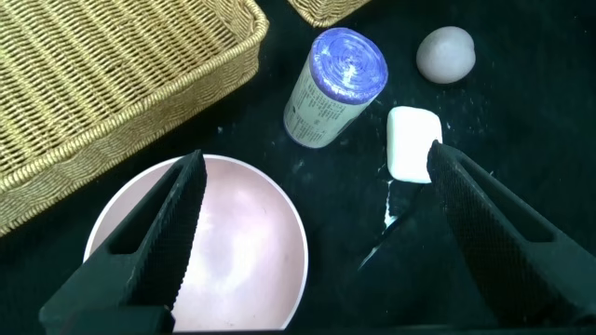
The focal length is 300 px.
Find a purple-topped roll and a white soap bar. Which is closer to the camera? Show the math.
Purple-topped roll: at (342, 80), depth ≈ 22.3 cm
White soap bar: at (413, 122), depth ≈ 34.0 cm
Comparison: 22.3 < 34.0
Closer to the camera: purple-topped roll
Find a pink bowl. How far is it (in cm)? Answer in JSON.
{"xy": [245, 278], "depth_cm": 27.1}
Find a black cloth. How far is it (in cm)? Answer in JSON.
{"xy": [516, 112], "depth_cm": 40.6}
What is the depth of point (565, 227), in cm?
36.8
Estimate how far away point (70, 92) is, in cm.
28.1
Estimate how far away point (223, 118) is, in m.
0.315
